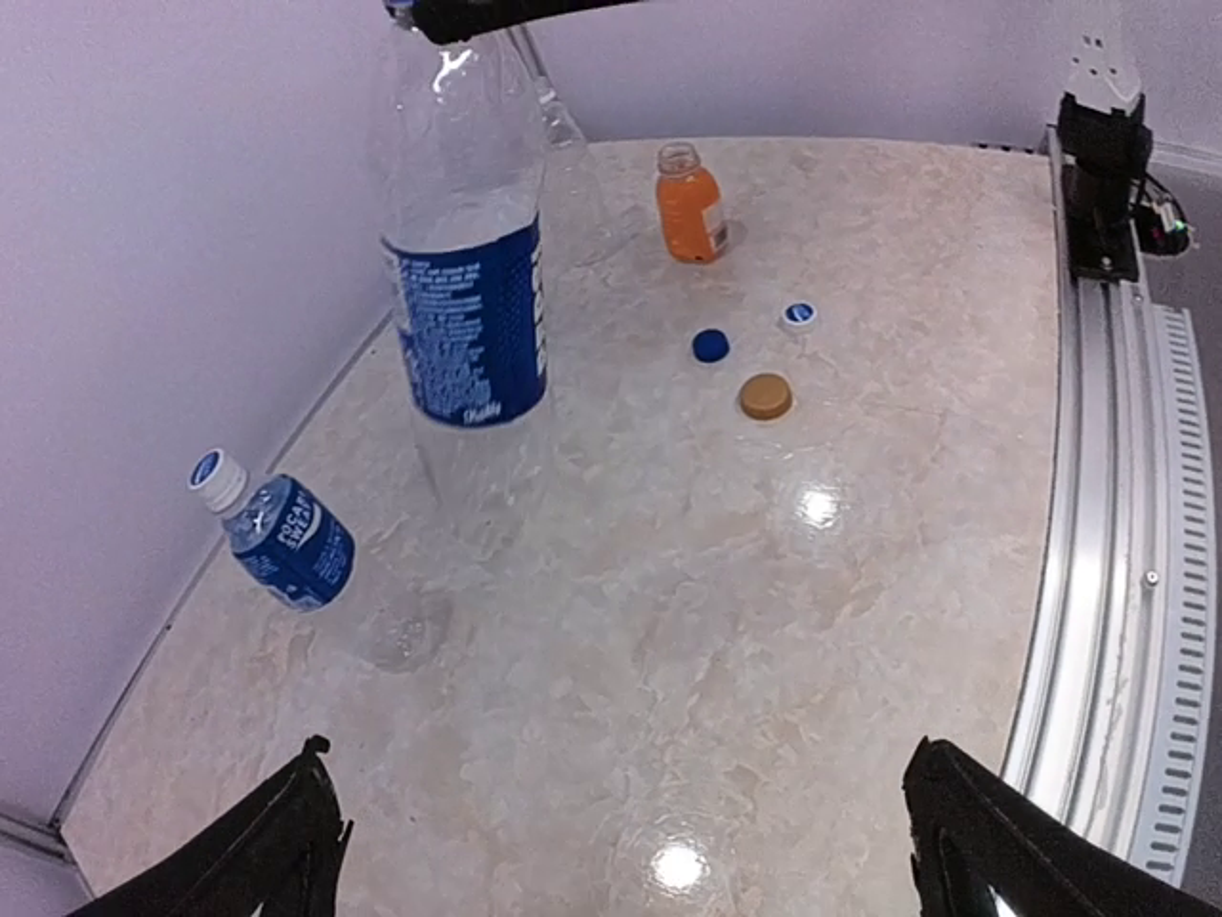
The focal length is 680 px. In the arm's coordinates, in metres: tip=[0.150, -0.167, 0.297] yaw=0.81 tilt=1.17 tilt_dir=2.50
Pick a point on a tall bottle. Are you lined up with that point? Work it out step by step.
Tall bottle: pixel (466, 289)
Spot straight below the gripper: (773, 881)
Error right in the image ≈ -0.040 m
Error up in the image ≈ 0.132 m
Image right, in the arm's axes = (cos(yaw), sin(yaw)) = (cos(0.81), sin(0.81)) = (0.689, 0.724)
Image up, in the arm's axes = (-sin(yaw), cos(yaw)) = (-0.724, 0.689)
Move = error right * image right + error up * image up = -0.040 * (0.689, 0.724) + 0.132 * (-0.724, 0.689) = (-0.123, 0.062) m
New position = tip + move = (0.150, -0.167) + (-0.123, 0.062) = (0.027, -0.105) m
Distance to move = sqrt((-0.123)^2 + 0.062^2) = 0.138 m
Lined up (within 0.02 m)? 0.138 >= 0.02, so no
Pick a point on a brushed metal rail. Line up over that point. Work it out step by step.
Brushed metal rail: pixel (1108, 572)
Spot straight below the gripper: (773, 881)
Error right in the image ≈ 0.240 m
Error up in the image ≈ 0.139 m
Image right, in the arm's axes = (cos(yaw), sin(yaw)) = (cos(0.81), sin(0.81)) = (0.689, 0.724)
Image up, in the arm's axes = (-sin(yaw), cos(yaw)) = (-0.724, 0.689)
Move = error right * image right + error up * image up = 0.240 * (0.689, 0.724) + 0.139 * (-0.724, 0.689) = (0.065, 0.270) m
New position = tip + move = (0.150, -0.167) + (0.065, 0.270) = (0.215, 0.103) m
Distance to move = sqrt(0.065^2 + 0.270^2) = 0.278 m
Lined up before the move (within 0.02 m)? 0.278 >= 0.02, so no
